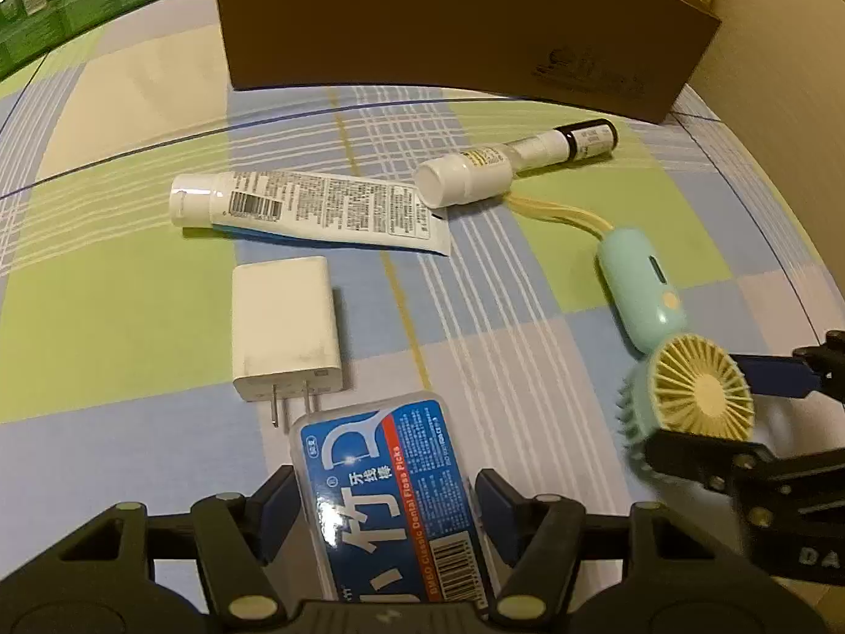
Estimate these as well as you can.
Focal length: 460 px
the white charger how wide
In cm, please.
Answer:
4.0 cm
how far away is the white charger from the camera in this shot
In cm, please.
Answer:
17.0 cm
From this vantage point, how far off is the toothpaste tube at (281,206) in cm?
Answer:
20.7 cm
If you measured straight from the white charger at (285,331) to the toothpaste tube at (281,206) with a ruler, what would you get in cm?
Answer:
7.5 cm
